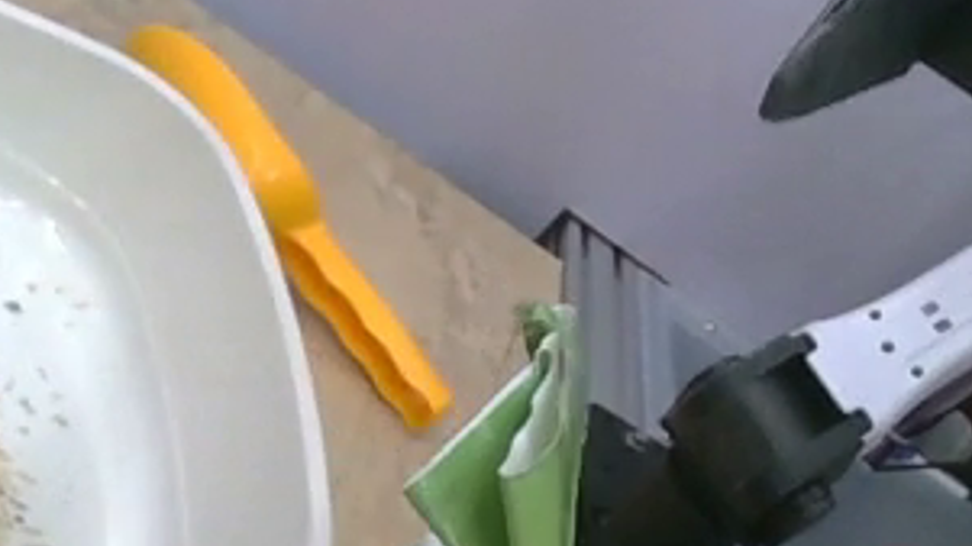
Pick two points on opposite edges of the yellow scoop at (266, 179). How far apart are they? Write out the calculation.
Real size ≈ 22.1 cm
Edge pixels: (158, 27), (434, 417)
Size in the image = √((434 − 158)² + (417 − 27)²) = 478 px
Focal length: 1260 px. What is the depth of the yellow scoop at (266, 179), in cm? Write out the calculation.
Distance from the camera = focal length × real size ÷ size in the image = 1260 × 22.1 ÷ 478 = 58.3 cm
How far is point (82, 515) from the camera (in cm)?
45.9
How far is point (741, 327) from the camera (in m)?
0.945
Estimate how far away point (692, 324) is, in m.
0.909
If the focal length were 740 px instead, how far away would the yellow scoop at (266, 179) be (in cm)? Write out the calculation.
Distance from the camera = focal length × real size ÷ size in the image = 740 × 22.1 ÷ 478 = 34.2 cm
